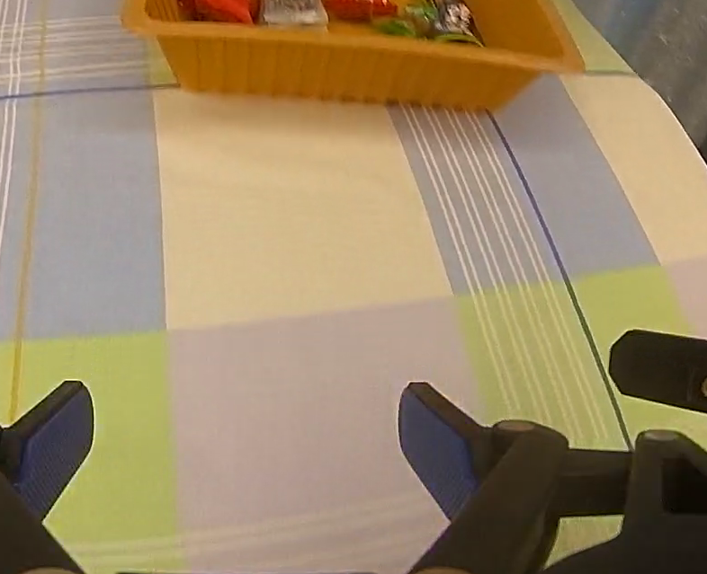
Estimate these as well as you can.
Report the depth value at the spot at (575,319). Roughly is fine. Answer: 36 cm
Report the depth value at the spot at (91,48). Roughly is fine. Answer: 41 cm
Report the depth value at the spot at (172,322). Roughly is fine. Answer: 31 cm
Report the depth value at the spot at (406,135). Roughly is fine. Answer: 42 cm
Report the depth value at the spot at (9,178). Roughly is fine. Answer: 34 cm
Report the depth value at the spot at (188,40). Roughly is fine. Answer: 35 cm
